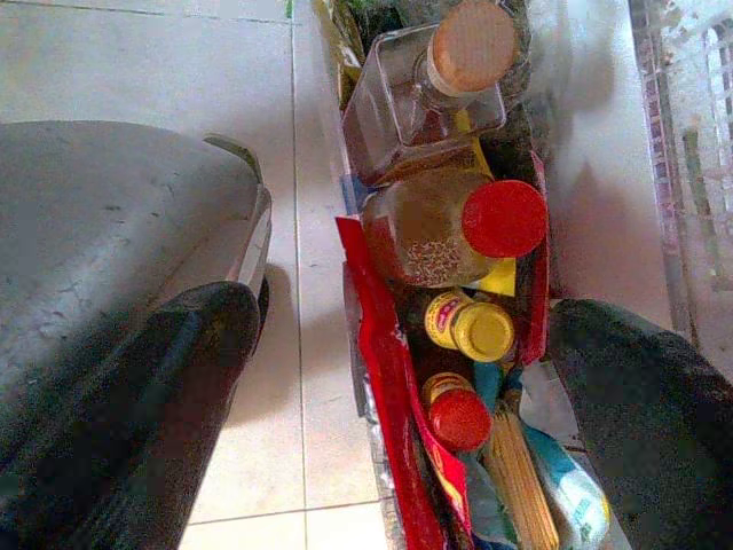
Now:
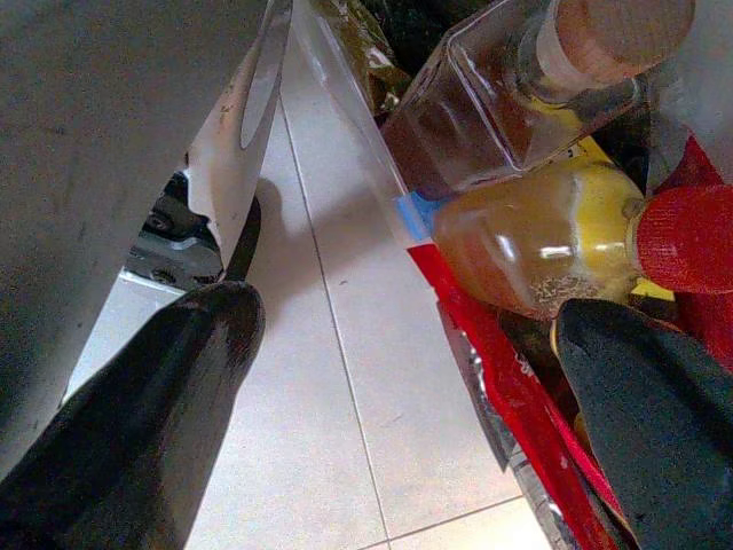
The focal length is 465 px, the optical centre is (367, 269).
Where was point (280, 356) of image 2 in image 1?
hidden
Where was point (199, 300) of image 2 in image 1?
on the gripper
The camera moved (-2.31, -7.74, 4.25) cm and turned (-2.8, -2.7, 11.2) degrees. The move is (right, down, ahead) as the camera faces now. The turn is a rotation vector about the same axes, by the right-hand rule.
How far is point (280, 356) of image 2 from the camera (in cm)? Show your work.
Same point in image 1: hidden, so can't triangulate
Estimated depth ≈ 57.8 cm
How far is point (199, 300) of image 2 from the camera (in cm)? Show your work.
Same point in image 1: it moves with the camera, so can't triangulate
Estimated depth ≈ 7.8 cm
